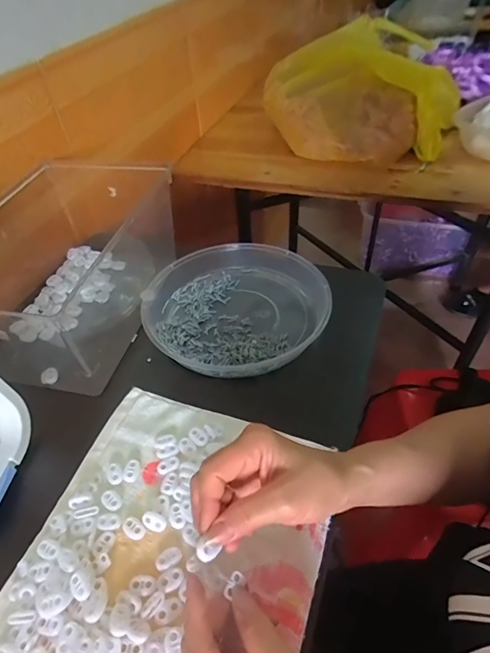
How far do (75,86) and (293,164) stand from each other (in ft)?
1.618

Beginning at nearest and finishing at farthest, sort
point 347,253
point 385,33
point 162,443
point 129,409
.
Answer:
point 162,443 → point 129,409 → point 385,33 → point 347,253

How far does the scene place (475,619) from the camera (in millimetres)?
264

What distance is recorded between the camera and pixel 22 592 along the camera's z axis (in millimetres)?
312

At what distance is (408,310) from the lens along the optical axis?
1348 millimetres

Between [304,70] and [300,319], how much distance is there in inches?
23.60

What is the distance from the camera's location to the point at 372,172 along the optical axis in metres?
0.838

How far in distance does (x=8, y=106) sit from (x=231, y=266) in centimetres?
35.2

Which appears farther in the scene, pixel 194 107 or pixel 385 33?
pixel 385 33

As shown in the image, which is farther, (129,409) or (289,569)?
(129,409)

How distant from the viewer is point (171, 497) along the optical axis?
36.7cm

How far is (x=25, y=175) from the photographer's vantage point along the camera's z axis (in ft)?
1.858

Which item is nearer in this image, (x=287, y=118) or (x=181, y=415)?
(x=181, y=415)

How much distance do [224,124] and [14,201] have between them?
2.179 ft

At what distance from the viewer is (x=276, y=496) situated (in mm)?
272

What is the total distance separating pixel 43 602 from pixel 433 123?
3.252 feet

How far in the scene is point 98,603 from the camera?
0.991 feet

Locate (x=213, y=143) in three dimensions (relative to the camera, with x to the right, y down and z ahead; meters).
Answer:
(-0.083, -0.472, 1.075)

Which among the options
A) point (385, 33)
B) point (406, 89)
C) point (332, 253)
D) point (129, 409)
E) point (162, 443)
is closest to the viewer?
point (162, 443)

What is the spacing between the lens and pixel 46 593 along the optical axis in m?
0.308

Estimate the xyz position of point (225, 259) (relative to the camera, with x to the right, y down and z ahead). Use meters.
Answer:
(-0.029, -0.099, 0.609)

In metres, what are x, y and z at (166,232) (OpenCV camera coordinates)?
(-0.119, -0.141, 0.618)

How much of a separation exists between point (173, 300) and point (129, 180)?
0.203 metres
